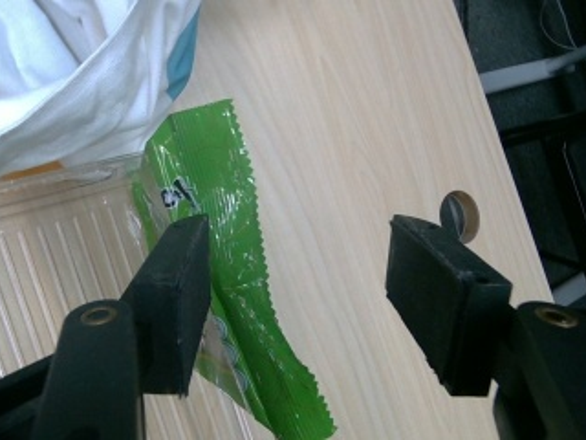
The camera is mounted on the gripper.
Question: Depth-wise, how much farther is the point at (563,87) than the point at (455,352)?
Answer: Along the optical axis, the point at (563,87) is offset behind the point at (455,352) by 1.404 m.

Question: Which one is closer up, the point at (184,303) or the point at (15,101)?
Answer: When the point at (184,303) and the point at (15,101) are compared by distance to the camera, the closer is the point at (184,303).

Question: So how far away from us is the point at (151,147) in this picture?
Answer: The depth of the point at (151,147) is 0.129 m.

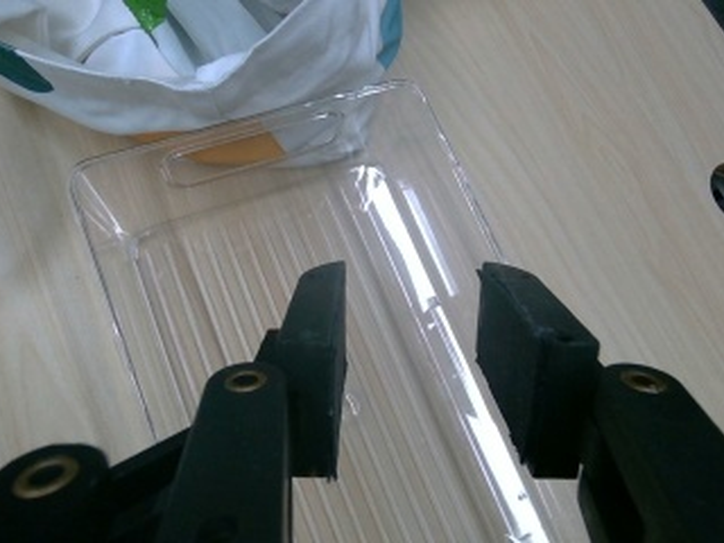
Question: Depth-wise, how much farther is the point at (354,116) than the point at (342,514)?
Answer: Along the optical axis, the point at (354,116) is offset behind the point at (342,514) by 0.038 m.

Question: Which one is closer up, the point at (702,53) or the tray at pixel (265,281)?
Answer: When the point at (702,53) and the tray at pixel (265,281) are compared by distance to the camera, the closer is the tray at pixel (265,281).

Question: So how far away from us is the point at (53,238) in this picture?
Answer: The depth of the point at (53,238) is 0.257 m.

